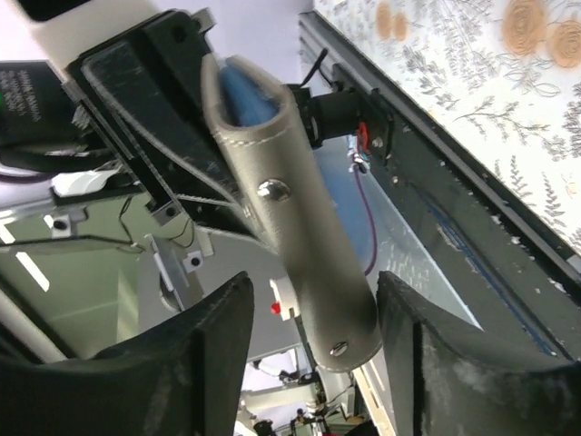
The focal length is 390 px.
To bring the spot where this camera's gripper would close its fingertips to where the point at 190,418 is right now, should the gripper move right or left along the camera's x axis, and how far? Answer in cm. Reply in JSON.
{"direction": "left", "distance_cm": 2.7}

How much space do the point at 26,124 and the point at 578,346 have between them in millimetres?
395

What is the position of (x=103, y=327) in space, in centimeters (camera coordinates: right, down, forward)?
(-163.3, 96.3, 354.1)

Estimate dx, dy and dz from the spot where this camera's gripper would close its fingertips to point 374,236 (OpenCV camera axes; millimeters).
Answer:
(127, 10, 478)

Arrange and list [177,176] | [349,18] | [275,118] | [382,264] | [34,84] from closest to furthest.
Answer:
[275,118], [177,176], [34,84], [349,18], [382,264]

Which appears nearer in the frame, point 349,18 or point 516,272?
point 516,272

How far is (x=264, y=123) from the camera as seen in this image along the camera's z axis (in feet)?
0.33

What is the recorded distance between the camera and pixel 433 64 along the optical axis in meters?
0.37

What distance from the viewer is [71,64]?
0.601 ft

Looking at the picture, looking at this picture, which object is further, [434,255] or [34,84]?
[434,255]

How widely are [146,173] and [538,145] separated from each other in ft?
0.86

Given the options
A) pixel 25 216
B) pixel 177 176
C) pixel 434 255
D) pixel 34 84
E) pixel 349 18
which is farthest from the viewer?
pixel 25 216

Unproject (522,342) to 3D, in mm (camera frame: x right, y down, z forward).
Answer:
(203, 109, 326)

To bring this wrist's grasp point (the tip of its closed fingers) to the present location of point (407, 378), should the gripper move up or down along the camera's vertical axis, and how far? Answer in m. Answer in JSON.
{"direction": "down", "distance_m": 0.017}

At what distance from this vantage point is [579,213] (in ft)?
0.81

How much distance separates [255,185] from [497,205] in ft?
0.95

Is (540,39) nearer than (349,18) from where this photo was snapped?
Yes

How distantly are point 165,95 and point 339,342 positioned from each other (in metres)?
0.14

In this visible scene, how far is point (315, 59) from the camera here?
71.6cm

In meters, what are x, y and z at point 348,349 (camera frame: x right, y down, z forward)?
(0.019, 0.043, 0.128)

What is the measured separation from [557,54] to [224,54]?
65.0 centimetres

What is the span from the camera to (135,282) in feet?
11.01

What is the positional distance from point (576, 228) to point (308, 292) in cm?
23.1

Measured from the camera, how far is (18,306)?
10.023ft

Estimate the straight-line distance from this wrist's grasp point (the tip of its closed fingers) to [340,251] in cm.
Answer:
3.2

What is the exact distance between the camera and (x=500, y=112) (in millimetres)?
297

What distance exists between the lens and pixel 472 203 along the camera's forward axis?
35.9 centimetres
